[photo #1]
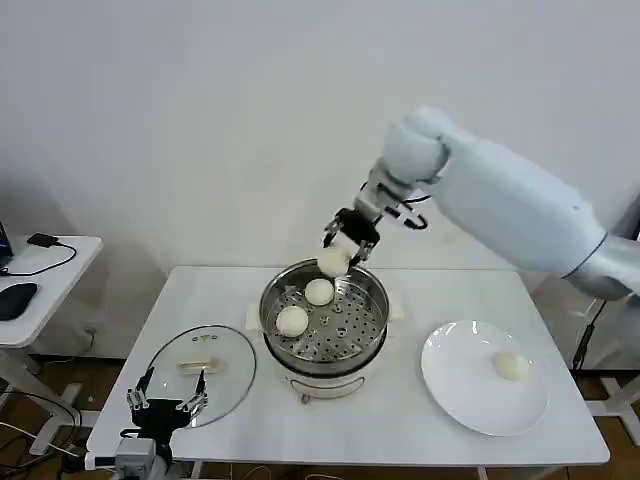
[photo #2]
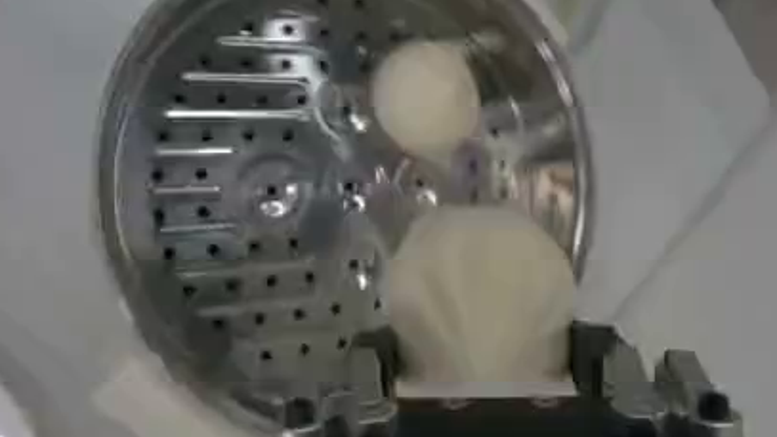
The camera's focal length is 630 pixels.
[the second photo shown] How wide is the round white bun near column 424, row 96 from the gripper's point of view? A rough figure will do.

7cm

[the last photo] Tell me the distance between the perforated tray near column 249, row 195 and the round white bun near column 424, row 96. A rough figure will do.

13cm

